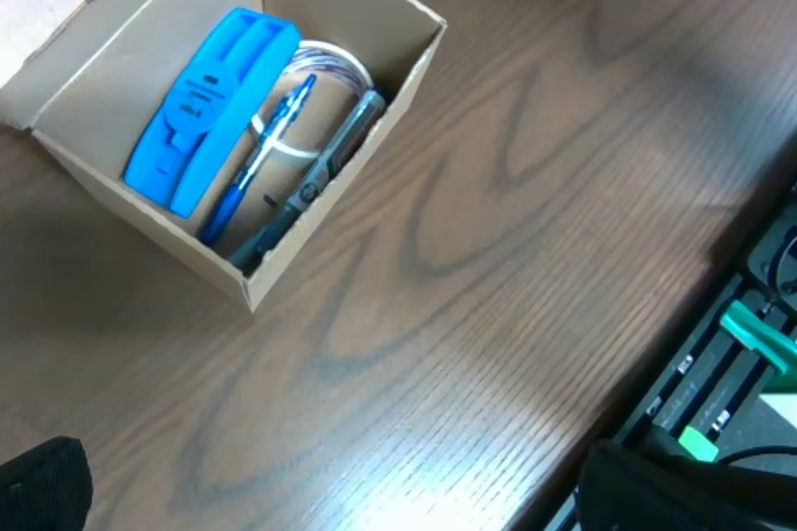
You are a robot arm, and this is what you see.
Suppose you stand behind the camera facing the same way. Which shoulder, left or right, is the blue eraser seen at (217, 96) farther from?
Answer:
right
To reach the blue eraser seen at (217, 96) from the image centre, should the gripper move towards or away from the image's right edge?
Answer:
away from
